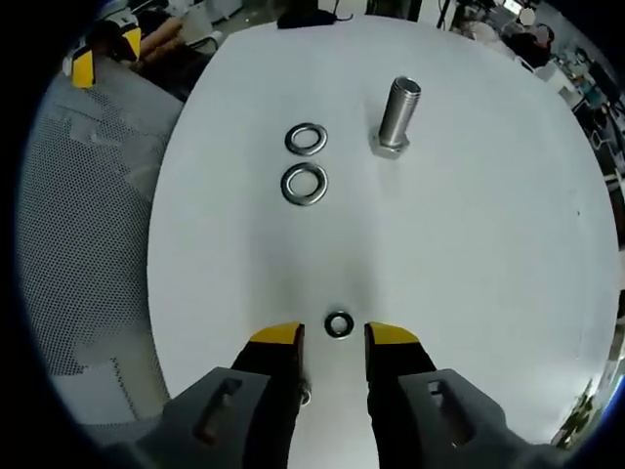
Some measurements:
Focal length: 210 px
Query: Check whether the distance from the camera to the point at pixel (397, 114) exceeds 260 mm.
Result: no
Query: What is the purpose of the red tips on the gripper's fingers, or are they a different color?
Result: The tips of the gripper's fingers are yellow rather than red, and their purpose is not evident from the photo.
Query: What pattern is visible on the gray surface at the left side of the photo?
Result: The gray surface is covered with a pattern of small, closely spaced dots or holes.
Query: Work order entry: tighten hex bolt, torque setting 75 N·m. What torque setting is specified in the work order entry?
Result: The specified torque setting is 75 N·m.
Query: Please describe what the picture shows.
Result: The picture shows a robotic gripper above a white tabletop on which several metal rings and an upright bolt are placed, with a cluttered room in the background.
